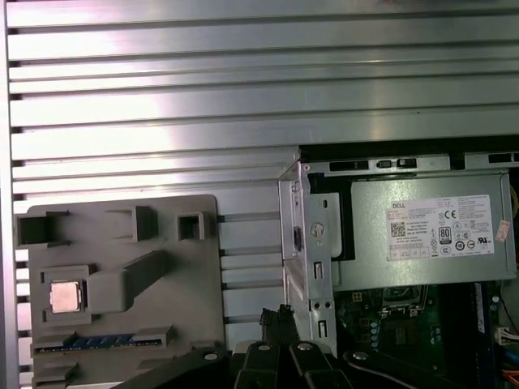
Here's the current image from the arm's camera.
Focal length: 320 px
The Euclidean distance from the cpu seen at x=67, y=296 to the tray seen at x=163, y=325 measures 11 cm.
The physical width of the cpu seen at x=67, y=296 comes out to 3 cm.
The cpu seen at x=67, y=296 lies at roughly 35 cm from the camera.
